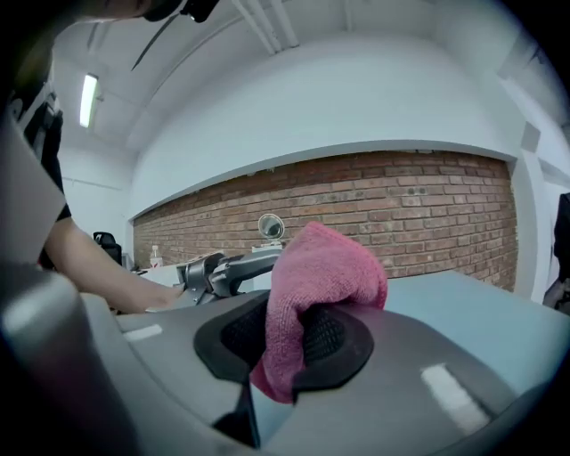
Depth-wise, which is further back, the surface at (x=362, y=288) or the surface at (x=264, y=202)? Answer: The surface at (x=264, y=202)
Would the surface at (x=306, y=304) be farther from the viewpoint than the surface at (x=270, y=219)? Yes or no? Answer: No
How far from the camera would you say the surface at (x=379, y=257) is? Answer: 58.2 cm
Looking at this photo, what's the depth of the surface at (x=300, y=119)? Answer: 63.3 cm
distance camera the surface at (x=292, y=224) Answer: 75.0 cm
